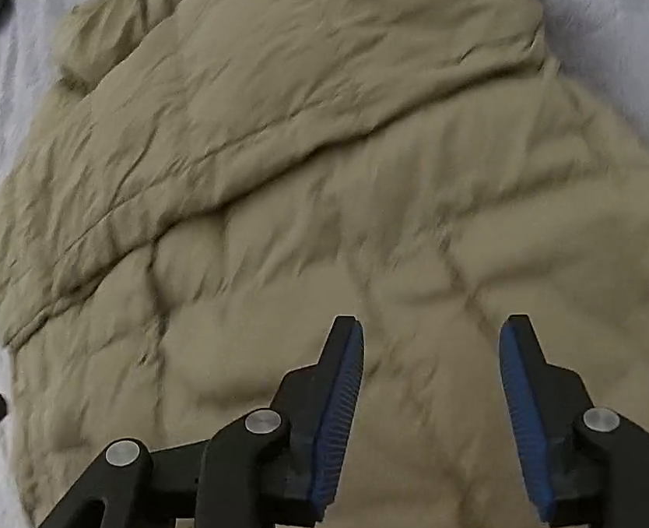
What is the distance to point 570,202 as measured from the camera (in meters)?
0.166

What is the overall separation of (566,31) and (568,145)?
0.072 m

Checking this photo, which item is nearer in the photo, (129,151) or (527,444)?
(527,444)

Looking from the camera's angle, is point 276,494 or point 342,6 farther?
point 342,6

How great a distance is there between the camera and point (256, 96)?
0.243 metres

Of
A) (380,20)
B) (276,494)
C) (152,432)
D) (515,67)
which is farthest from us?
(152,432)

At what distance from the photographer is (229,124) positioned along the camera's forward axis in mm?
250

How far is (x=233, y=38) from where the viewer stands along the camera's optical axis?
0.845ft

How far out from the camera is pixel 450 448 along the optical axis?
0.552 feet

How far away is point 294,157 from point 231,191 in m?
0.043

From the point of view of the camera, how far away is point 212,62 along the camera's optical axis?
264mm

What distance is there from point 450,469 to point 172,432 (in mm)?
157

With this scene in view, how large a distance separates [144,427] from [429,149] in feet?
0.736

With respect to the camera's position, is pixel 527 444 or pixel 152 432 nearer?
pixel 527 444

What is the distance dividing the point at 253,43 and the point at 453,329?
0.189 m

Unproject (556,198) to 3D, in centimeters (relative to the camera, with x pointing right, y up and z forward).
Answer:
(9.0, 2.5, 16.9)

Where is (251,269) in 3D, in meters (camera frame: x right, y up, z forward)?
(-0.038, -0.003, 0.244)

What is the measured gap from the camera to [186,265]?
10.88 inches

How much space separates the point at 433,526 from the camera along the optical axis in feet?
0.537

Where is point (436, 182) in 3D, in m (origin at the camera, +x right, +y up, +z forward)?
(0.046, 0.033, 0.191)

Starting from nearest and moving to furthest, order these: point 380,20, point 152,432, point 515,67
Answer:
point 515,67 → point 380,20 → point 152,432

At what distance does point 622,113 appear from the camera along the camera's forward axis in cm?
17.0

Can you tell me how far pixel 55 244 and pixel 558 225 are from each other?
366mm
